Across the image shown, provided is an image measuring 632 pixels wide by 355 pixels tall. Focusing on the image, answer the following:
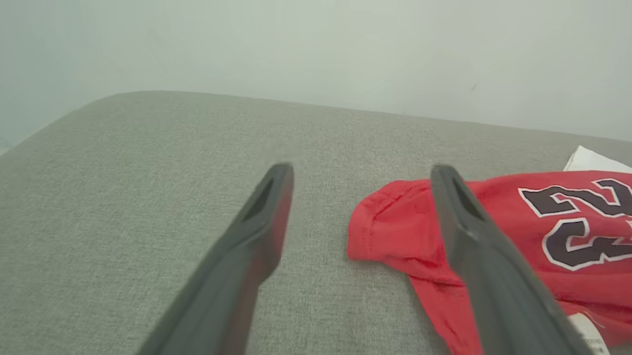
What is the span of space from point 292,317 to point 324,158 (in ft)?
0.546

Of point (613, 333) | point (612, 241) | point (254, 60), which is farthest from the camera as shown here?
point (254, 60)

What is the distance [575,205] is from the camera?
0.221 m

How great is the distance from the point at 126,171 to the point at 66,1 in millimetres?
483

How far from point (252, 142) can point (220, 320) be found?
301 mm

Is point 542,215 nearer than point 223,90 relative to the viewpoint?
Yes

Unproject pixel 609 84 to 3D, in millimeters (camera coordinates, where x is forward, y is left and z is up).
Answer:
(576, -552, 175)

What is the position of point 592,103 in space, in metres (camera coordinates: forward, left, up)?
(0.598, -0.534, 0.143)

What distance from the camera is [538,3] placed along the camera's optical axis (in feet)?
1.710

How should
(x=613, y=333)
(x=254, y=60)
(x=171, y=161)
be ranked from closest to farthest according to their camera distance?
(x=613, y=333) < (x=171, y=161) < (x=254, y=60)

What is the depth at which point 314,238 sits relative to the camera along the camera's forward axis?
25.1 centimetres

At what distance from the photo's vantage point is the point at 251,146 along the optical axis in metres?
0.351

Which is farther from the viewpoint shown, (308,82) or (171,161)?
(308,82)

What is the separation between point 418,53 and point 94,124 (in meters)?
0.492

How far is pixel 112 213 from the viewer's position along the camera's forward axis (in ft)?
0.885

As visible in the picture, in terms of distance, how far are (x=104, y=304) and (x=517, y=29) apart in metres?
0.665

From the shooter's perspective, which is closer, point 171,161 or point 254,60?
point 171,161

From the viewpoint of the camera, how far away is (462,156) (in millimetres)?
354

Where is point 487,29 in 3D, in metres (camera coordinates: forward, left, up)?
(0.551, -0.295, 0.256)

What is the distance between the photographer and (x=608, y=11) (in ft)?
1.685

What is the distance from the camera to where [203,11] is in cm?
58.2

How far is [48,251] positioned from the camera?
24.1 centimetres

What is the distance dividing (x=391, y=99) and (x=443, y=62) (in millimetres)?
114
